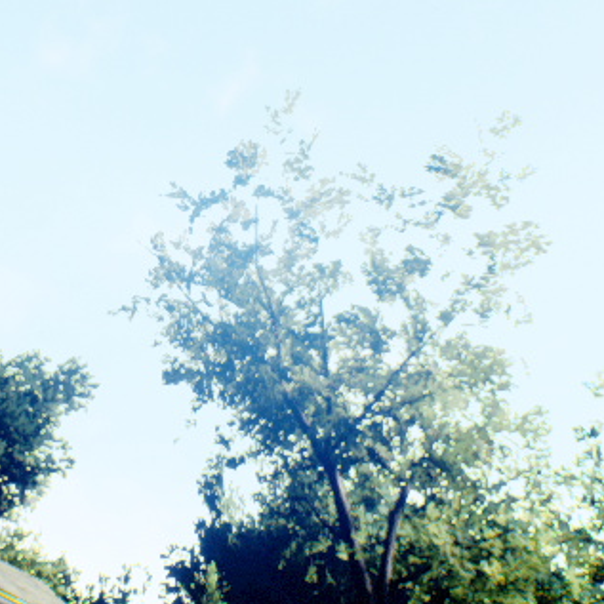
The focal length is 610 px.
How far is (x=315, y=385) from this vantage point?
782 inches

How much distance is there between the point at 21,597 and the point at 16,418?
21.1 meters

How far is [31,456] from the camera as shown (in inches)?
1703

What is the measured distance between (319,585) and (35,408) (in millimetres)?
34057

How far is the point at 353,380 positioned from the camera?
2022 cm

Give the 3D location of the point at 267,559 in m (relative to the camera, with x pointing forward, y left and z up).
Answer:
(68.83, 4.43, -26.41)

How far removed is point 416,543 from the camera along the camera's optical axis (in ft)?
74.5

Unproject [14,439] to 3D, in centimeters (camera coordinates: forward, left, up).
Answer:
(4818, 2347, -1104)

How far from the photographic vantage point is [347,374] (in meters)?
20.6

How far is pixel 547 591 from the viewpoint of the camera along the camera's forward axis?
6530 cm

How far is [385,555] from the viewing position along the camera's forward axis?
21.7 metres

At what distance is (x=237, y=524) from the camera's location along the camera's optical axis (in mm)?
76903

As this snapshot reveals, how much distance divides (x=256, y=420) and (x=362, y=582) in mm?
6327

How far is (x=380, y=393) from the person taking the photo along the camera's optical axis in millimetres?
20360

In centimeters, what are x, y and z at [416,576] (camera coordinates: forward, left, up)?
(2128, -323, -831)
